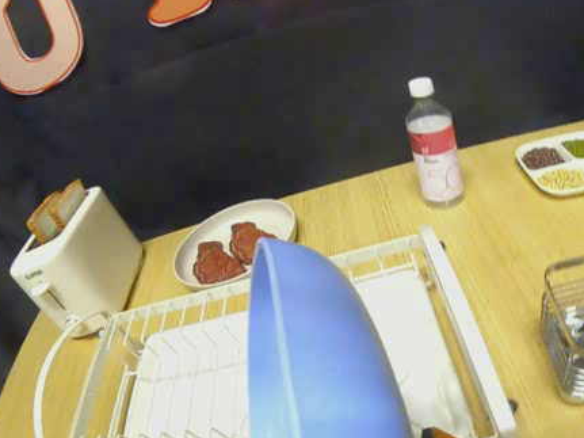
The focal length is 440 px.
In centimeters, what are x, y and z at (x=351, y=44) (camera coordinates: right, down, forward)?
(8.1, -31.8, 64.7)

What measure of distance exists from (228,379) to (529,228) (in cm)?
38.4

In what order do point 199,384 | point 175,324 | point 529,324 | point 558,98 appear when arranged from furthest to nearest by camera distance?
point 558,98, point 175,324, point 199,384, point 529,324

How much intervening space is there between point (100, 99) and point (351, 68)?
0.44m

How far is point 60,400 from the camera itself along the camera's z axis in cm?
47.9

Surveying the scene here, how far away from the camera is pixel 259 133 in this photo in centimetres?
75.0

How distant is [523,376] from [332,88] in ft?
1.86

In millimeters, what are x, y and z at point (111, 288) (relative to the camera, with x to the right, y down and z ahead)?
(-256, 103, 580)

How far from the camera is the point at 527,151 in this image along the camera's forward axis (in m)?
0.58

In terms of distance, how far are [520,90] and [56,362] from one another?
2.918ft

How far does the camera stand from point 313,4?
0.62 metres

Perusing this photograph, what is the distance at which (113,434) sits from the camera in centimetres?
39.4

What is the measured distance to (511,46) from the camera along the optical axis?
617 mm

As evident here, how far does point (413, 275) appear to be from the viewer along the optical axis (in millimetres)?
451

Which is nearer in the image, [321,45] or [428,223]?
[428,223]

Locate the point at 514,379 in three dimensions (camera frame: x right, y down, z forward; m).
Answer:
(0.174, 0.148, 0.302)

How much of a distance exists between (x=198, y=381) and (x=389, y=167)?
0.53 metres

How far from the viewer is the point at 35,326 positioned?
662 millimetres

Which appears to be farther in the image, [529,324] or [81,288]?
[81,288]

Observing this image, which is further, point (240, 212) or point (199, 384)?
point (240, 212)

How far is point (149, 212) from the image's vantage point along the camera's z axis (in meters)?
0.86

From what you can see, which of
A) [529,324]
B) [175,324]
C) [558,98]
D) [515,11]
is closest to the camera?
[529,324]

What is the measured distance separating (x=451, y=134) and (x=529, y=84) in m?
0.30
